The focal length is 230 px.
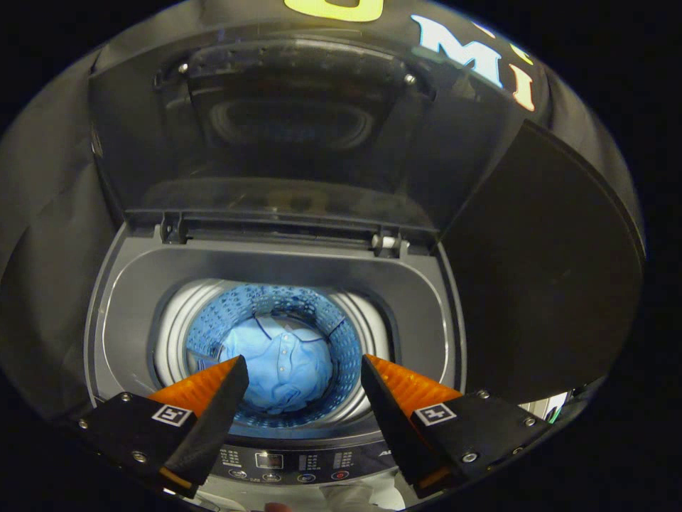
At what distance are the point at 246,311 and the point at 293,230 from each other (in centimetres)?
12.7

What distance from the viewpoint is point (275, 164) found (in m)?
0.18

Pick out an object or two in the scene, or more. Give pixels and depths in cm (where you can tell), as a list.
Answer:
- washing machine (133,305): 16.0 cm
- drum (204,335)

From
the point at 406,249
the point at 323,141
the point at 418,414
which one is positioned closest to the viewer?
the point at 418,414

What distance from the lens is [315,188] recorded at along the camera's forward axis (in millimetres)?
204

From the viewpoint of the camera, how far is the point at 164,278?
20.4cm

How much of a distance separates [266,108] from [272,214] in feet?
0.39

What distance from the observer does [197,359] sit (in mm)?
211

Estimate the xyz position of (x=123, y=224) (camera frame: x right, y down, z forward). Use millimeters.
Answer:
(-237, -45, 170)

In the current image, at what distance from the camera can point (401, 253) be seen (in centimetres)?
25.9

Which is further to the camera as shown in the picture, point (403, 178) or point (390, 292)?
point (390, 292)

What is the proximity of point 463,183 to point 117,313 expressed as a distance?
0.38 m

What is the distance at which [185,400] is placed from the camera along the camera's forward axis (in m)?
0.07

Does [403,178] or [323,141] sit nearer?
[323,141]

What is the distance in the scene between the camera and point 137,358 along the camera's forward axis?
5.63 inches

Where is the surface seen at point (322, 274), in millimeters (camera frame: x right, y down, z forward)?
(-20, 23, 256)

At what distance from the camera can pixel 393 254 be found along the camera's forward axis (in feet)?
0.86

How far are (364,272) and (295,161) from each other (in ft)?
0.50
